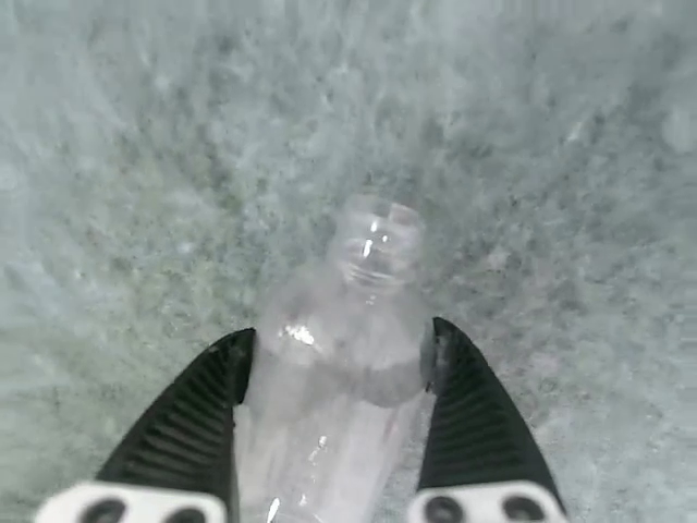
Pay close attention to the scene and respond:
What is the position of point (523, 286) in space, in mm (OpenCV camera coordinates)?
(45, 6, 135)

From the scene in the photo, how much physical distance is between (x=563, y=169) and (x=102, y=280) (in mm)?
126

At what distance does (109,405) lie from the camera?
15.5 centimetres

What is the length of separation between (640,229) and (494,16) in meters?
0.065

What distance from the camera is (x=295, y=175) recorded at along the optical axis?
12.4 centimetres

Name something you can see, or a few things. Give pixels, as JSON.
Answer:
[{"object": "uncapped clear bottle", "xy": [349, 306]}]

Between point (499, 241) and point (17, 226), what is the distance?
0.128 metres

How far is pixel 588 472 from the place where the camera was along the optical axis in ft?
0.529

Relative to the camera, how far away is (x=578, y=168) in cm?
12.2

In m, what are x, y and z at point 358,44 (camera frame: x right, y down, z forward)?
(0.000, -0.049, 0.111)

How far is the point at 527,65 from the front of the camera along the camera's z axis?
0.112 metres

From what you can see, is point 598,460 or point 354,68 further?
point 598,460

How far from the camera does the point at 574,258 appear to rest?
0.131 m

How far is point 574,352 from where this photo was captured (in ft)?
0.470

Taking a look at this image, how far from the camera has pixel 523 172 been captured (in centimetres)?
12.2

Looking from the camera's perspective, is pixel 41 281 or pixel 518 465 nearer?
pixel 518 465

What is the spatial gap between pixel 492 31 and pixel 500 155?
28 millimetres

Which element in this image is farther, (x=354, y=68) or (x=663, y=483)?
(x=663, y=483)
